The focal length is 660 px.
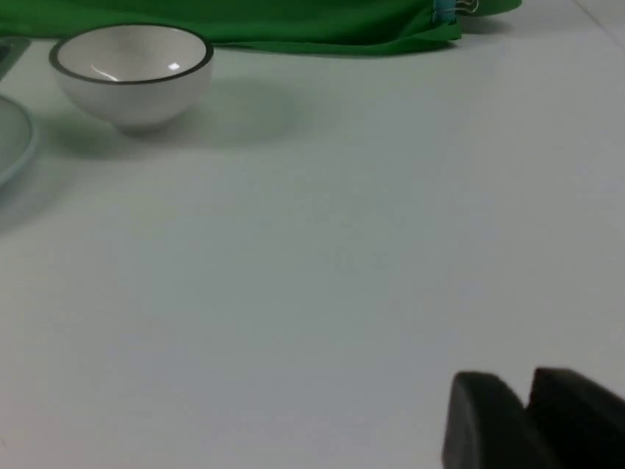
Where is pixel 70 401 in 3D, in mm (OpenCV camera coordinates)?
(-105, 73, 284)

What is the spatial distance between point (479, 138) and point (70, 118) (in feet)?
1.02

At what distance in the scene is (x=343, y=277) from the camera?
36.5 centimetres

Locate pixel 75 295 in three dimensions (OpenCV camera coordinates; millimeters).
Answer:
(-124, 32, 341)

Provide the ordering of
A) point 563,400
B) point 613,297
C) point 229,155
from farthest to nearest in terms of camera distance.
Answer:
1. point 229,155
2. point 613,297
3. point 563,400

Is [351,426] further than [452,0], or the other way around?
[452,0]

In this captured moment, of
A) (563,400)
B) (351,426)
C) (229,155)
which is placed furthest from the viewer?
(229,155)

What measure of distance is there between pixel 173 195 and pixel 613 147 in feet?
1.05

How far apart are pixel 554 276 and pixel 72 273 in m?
0.26

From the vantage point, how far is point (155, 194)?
1.395 feet

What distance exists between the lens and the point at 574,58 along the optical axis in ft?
2.13

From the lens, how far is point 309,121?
0.52 meters

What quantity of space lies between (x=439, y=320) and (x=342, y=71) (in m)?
0.33

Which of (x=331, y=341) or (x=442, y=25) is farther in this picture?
(x=442, y=25)

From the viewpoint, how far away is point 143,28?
523 mm

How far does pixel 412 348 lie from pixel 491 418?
0.757ft

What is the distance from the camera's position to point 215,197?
425 mm

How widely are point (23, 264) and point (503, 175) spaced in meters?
0.31

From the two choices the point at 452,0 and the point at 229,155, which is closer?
the point at 229,155

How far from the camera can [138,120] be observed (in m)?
0.46

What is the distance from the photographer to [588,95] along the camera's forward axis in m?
0.58

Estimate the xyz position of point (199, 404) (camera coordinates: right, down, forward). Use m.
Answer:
(-0.049, 0.074, 0.287)

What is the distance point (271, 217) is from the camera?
409mm
